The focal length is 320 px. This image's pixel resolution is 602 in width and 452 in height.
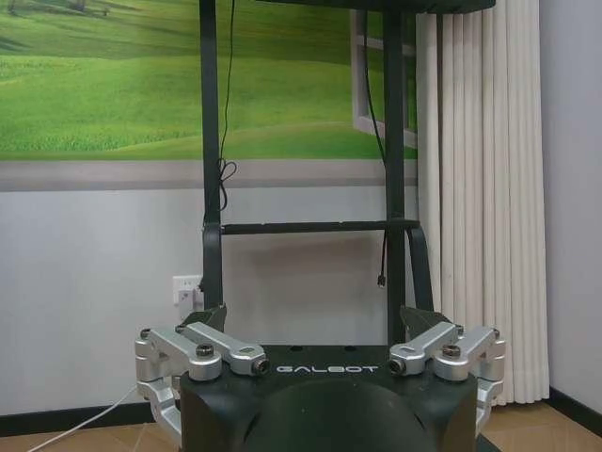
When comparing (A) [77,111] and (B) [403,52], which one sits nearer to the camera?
(A) [77,111]

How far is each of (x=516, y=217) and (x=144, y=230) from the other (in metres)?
0.979

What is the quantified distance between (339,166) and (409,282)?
362mm

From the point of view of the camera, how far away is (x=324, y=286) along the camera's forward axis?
893mm

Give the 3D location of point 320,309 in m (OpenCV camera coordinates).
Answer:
(0.063, 0.234, 0.893)

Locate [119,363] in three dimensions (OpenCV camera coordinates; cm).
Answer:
(-46.0, 35.9, 82.8)

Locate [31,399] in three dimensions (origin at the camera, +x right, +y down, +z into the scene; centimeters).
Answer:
(-66.7, 44.0, 80.4)

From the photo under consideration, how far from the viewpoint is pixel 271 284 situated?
872 mm

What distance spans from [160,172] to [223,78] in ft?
0.963

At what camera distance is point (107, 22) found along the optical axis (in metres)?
0.797

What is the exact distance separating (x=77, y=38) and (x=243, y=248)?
66.1cm

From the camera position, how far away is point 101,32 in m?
0.795

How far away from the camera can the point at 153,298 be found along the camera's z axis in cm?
83.4

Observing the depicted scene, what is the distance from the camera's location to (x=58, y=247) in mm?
799

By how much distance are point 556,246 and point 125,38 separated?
1248 millimetres

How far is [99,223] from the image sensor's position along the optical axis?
2.657 feet

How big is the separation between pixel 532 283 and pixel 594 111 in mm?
448

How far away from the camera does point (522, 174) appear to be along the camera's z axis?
0.854 meters

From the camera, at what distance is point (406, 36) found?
891 millimetres
